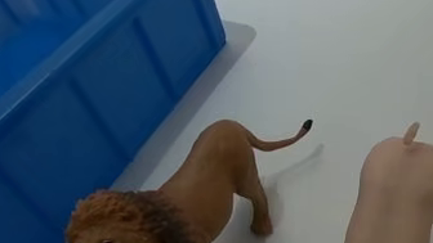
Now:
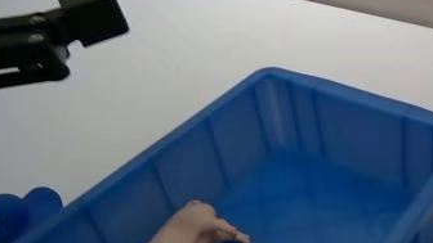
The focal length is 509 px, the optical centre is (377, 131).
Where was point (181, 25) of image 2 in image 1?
out of view
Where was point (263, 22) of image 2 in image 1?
out of view
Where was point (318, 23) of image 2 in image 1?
out of view
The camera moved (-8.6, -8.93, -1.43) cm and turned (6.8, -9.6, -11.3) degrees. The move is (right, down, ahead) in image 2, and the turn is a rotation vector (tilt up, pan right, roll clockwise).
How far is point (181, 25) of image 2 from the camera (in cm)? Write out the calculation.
Same point in image 1: out of view, so can't triangulate
Depth by eye ≈ 59.5 cm
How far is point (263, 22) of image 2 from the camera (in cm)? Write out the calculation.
Same point in image 1: out of view, so can't triangulate
Depth by eye ≈ 59.3 cm
